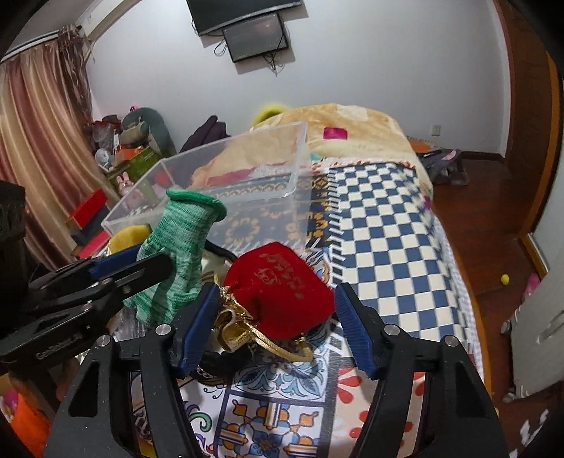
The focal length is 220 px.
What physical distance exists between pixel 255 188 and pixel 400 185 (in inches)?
7.59

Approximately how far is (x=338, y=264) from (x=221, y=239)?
0.108 m

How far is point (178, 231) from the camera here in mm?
136

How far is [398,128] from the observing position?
0.639 metres

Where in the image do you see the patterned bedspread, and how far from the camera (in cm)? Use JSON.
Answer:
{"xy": [380, 225], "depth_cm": 19.4}

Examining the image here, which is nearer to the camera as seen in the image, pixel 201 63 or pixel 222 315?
pixel 222 315

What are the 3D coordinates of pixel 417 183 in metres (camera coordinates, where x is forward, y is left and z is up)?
(0.246, -0.193, 0.069)

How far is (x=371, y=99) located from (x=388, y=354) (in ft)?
5.404

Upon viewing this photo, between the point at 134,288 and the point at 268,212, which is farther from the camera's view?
the point at 268,212

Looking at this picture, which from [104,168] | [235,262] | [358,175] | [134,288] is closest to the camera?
[134,288]

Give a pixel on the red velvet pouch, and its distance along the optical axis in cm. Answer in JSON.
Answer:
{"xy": [282, 292], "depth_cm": 12.4}

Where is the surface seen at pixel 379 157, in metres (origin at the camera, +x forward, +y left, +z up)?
(0.536, -0.292, 0.214)

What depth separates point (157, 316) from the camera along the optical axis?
130 millimetres

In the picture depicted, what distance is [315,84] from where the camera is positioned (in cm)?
122.3

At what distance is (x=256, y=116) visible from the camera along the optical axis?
1452 mm

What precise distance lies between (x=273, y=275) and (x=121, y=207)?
0.822 feet

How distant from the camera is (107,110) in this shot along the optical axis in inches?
55.47

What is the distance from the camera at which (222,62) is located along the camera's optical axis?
3.824ft

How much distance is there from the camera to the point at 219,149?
0.971 ft
